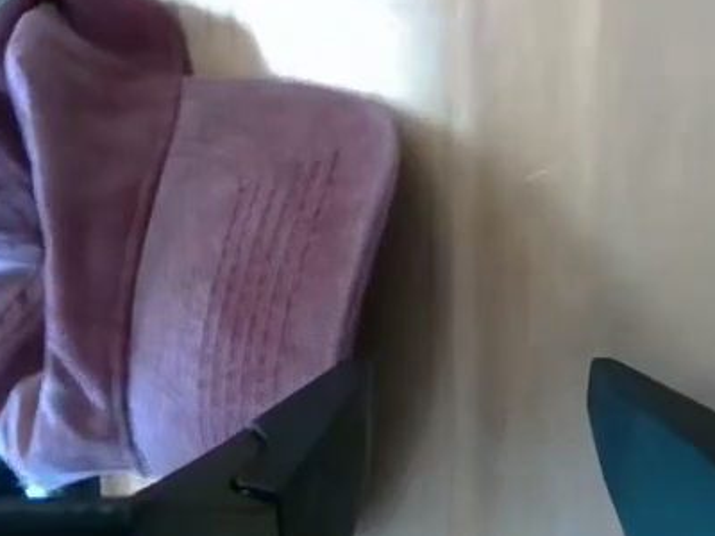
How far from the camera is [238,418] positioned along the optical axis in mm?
141

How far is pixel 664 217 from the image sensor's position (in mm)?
103

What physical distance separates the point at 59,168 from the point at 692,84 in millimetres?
161

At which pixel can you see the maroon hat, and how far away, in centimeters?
[170, 265], 15.9 centimeters

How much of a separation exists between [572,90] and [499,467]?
8.8 cm

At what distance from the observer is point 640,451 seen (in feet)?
0.260

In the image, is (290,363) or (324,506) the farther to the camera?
(290,363)

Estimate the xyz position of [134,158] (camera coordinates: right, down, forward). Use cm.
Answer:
(-6.2, -3.1, 17.6)

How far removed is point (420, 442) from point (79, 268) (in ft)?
0.343

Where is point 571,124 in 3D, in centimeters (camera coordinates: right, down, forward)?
(4.5, -3.0, 11.7)

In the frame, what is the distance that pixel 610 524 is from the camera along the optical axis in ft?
0.372

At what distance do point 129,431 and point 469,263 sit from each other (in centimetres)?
10.8

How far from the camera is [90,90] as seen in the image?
183 mm

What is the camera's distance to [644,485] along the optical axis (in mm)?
78

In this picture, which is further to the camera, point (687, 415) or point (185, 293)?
point (185, 293)

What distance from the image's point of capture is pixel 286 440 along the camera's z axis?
72 millimetres

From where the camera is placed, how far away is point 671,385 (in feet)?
0.338

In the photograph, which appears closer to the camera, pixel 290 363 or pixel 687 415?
pixel 687 415
